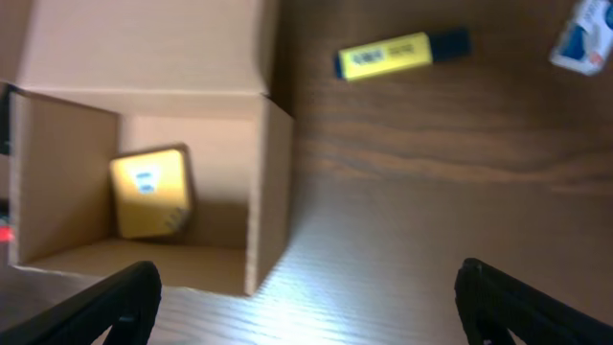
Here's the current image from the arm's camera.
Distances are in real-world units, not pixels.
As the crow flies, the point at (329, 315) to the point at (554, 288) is 0.198 m.
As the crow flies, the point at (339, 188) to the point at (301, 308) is 0.123 m.
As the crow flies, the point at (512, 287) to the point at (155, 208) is 0.303 m.
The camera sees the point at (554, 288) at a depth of 0.268 m.
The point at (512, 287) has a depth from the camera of 0.074 m.
